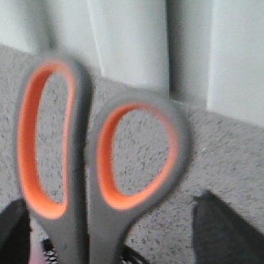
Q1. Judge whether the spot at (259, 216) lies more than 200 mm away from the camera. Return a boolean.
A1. True

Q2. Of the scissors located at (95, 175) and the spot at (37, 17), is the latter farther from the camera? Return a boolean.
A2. True

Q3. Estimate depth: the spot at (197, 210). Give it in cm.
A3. 10.9 cm.

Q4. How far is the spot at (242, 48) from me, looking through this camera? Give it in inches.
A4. Depth: 12.4 in.

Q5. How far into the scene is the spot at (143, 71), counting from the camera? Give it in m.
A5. Roughly 0.392 m.

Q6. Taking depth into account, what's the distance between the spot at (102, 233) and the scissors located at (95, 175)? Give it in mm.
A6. It's about 20 mm.

